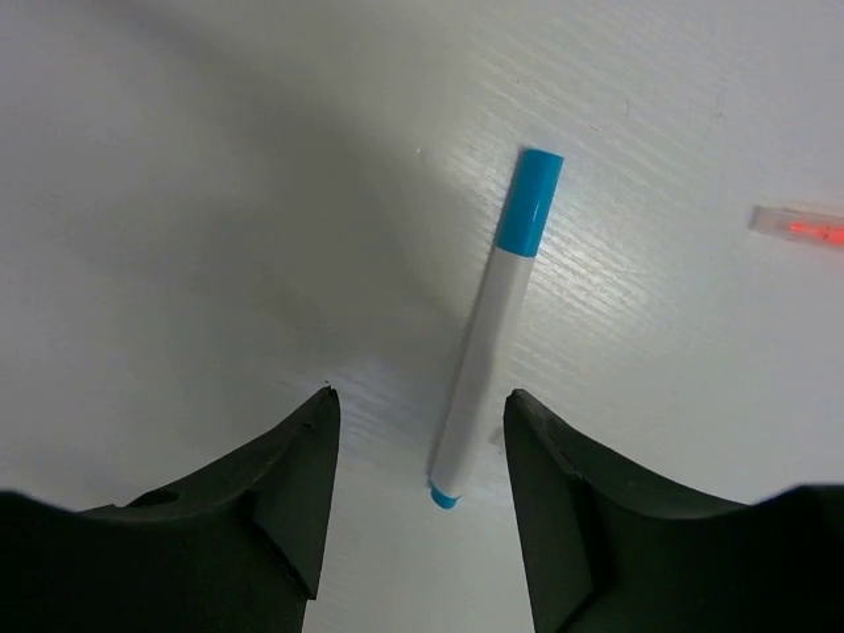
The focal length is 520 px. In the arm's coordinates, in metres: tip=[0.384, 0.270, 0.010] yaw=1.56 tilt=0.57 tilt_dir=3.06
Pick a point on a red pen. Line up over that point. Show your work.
Red pen: at (799, 227)
Going straight down, the gripper lands at: (418, 366)
Gap right in the image ≈ 0.124 m
Gap up in the image ≈ 0.045 m
Image right, in the arm's axes = (cos(yaw), sin(yaw)) = (cos(1.56), sin(1.56)) = (0.011, 1.000)
Image up, in the arm's axes = (-sin(yaw), cos(yaw)) = (-1.000, 0.011)
Move = gap right × image right + gap up × image up = 0.124 × (0.011, 1.000) + 0.045 × (-1.000, 0.011) = (-0.044, 0.124) m
New position = tip + move = (0.384, 0.270) + (-0.044, 0.124) = (0.340, 0.394) m
Length of the move = √((-0.044)² + 0.124²) = 0.132 m
Lined up already (within 0.02 m)? 0.132 ≥ 0.02, so no
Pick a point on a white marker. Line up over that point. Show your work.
White marker: at (483, 348)
Going straight down, the gripper lands at: (418, 366)
Gap right in the image ≈ 0.021 m
Gap up in the image ≈ 0.006 m
Image right, in the arm's axes = (cos(yaw), sin(yaw)) = (cos(1.56), sin(1.56)) = (0.011, 1.000)
Image up, in the arm's axes = (-sin(yaw), cos(yaw)) = (-1.000, 0.011)
Move = gap right × image right + gap up × image up = 0.021 × (0.011, 1.000) + 0.006 × (-1.000, 0.011) = (-0.006, 0.021) m
New position = tip + move = (0.384, 0.270) + (-0.006, 0.021) = (0.378, 0.291) m
Length of the move = √((-0.006)² + 0.021²) = 0.022 m
Lined up already (within 0.02 m)? 0.022 ≥ 0.02, so no
